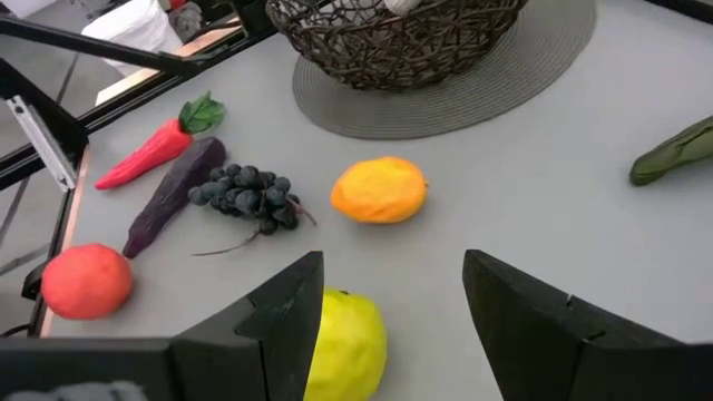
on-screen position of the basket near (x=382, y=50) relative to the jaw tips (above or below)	above
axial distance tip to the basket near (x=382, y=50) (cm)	25
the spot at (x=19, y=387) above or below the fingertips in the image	below
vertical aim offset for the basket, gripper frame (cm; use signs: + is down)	-7
